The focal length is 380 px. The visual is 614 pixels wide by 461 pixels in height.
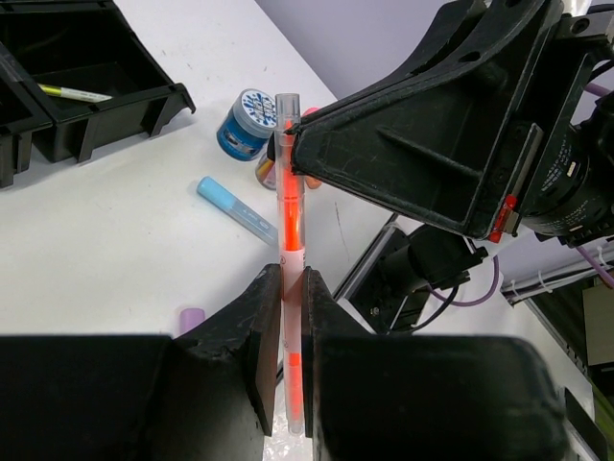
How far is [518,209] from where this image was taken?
0.150m

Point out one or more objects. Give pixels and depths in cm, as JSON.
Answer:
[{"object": "light blue marker", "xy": [236, 206], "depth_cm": 45.1}]

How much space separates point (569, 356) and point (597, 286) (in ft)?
11.003

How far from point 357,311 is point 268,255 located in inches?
5.59

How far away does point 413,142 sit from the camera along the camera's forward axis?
0.139 metres

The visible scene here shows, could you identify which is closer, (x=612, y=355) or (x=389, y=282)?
(x=389, y=282)

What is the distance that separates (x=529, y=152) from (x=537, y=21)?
50 millimetres

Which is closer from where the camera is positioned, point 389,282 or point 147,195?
point 147,195

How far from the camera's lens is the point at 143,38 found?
0.504 m

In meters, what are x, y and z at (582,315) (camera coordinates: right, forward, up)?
(2.458, 3.320, -0.725)

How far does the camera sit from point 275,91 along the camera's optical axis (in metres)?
0.627

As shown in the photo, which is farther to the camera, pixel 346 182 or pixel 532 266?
pixel 532 266

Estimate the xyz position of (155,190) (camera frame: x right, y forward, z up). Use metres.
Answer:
(-0.167, 0.414, 0.048)

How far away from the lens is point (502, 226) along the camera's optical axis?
5.87 inches

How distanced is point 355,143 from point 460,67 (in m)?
0.049

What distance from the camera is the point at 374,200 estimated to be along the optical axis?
14.0 centimetres

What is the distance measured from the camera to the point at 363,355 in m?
0.033

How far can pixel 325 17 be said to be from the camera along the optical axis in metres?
0.709
